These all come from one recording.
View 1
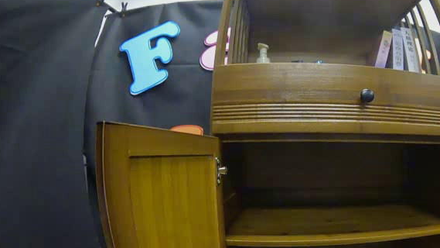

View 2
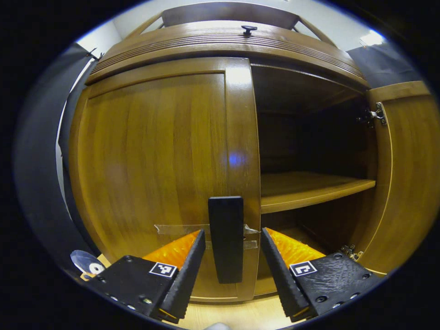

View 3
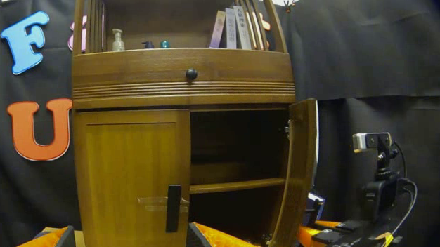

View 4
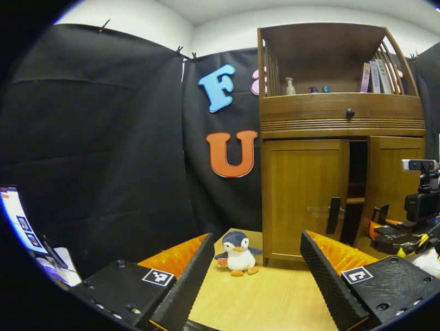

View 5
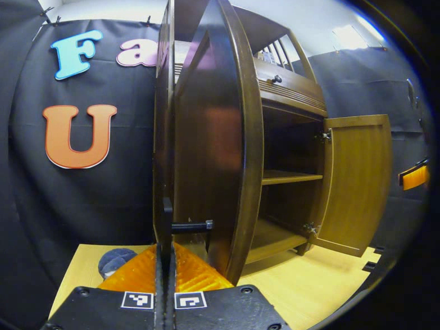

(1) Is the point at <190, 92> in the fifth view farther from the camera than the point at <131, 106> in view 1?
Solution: No.
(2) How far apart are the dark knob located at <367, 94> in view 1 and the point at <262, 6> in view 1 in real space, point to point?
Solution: 53.3 cm.
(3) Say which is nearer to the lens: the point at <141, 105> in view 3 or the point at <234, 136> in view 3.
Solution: The point at <141, 105> in view 3.
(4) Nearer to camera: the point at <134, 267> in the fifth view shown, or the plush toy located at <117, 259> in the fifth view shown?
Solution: The point at <134, 267> in the fifth view shown.
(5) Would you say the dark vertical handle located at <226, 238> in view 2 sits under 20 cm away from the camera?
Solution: Yes.
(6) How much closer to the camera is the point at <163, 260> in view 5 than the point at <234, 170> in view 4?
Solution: 88.8 cm.
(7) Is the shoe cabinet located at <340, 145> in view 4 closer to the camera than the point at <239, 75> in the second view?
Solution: No.
